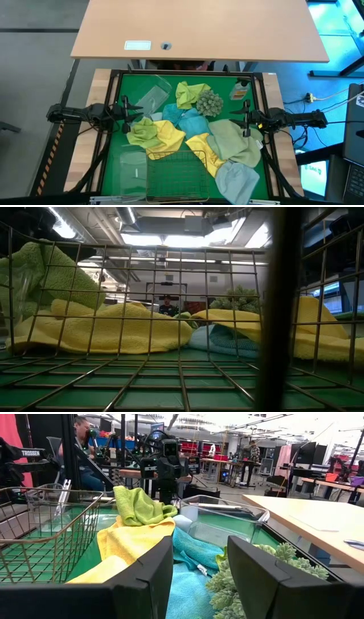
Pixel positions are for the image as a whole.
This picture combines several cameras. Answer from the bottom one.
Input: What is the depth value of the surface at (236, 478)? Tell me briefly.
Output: Roughly 507.0 cm.
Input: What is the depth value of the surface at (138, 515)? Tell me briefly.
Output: Roughly 49.5 cm.
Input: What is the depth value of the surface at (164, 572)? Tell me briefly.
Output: Roughly 7.8 cm.
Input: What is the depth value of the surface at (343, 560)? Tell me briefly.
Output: Roughly 50.6 cm.
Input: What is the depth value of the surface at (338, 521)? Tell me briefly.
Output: Roughly 78.9 cm.
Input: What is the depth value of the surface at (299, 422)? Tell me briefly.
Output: Roughly 450.8 cm.
